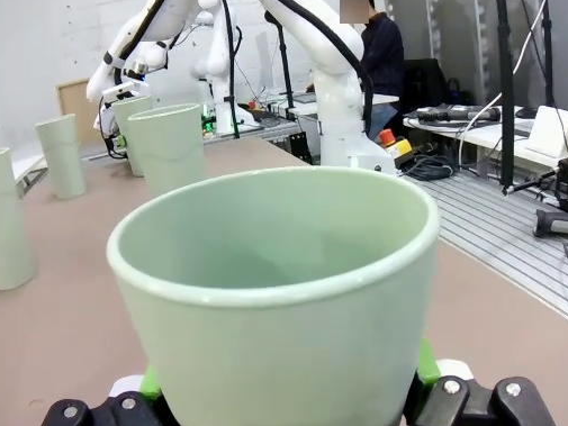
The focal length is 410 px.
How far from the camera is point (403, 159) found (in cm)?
111.2

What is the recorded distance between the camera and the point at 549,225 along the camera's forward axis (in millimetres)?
654

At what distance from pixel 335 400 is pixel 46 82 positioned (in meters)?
3.91

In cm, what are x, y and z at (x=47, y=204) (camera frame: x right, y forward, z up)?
(-47.7, 73.0, 1.8)

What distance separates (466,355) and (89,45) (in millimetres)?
3854

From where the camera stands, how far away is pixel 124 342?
317 millimetres

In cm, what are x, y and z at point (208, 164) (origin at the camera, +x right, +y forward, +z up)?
(-15.6, 83.5, 10.1)

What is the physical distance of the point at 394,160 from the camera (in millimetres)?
1094

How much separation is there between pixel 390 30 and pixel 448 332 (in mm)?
2478

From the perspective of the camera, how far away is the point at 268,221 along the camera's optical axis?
0.428ft

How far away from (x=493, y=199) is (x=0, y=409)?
0.96m

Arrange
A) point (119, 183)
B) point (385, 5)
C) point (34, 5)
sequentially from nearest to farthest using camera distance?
point (119, 183), point (34, 5), point (385, 5)

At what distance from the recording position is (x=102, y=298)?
386 millimetres

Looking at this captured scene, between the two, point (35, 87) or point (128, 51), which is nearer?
point (128, 51)

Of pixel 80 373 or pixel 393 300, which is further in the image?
pixel 80 373

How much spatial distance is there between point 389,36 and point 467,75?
3.981ft

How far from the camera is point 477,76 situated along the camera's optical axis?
306.0 centimetres

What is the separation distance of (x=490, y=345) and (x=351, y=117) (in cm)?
74.5

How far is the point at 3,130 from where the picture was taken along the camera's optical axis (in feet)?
9.55

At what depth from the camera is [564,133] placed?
0.75 metres

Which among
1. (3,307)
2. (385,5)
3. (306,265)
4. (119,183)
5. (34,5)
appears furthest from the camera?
(385,5)

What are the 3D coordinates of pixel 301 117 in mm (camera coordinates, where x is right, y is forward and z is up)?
(100, 2159, 515)

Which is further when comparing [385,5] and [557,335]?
[385,5]
